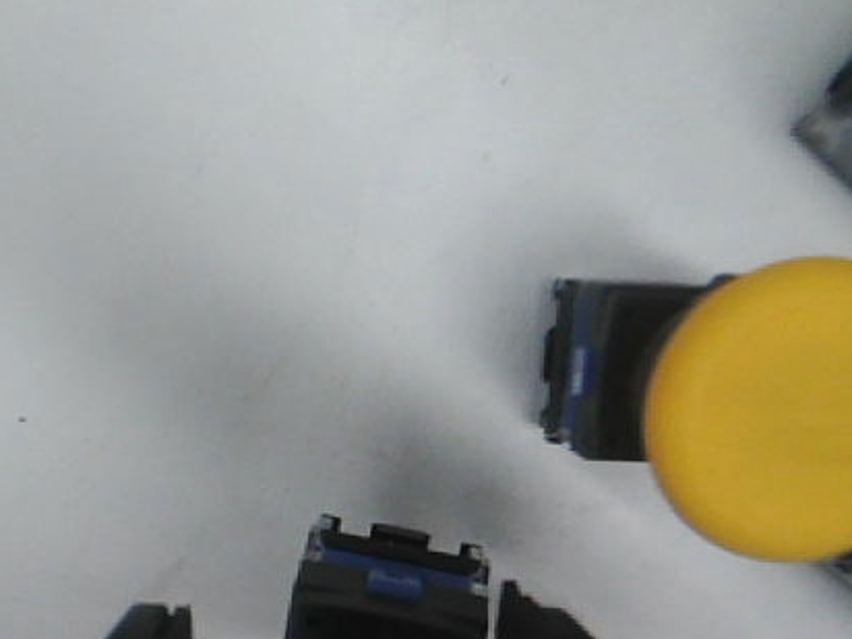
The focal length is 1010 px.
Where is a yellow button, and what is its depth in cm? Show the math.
Pixel: (801, 416)
Opposite edges: (802, 259), (802, 559)
Size in the image = 559 - 259 = 300 px
Actual size: about 3.8 cm
Depth = focal length * actual size / size in the image = 1010 * 3.8 / 300 = 12.8 cm
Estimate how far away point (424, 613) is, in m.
0.151
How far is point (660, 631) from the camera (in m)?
0.210
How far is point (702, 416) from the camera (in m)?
0.125
